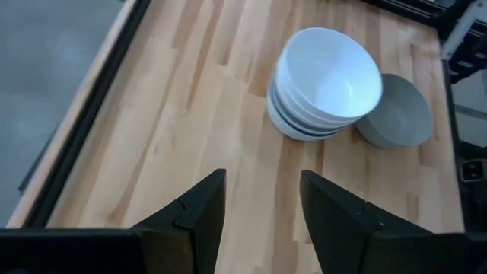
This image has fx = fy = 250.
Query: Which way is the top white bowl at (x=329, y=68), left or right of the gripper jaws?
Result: right
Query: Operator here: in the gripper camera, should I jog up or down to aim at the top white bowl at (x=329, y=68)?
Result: up
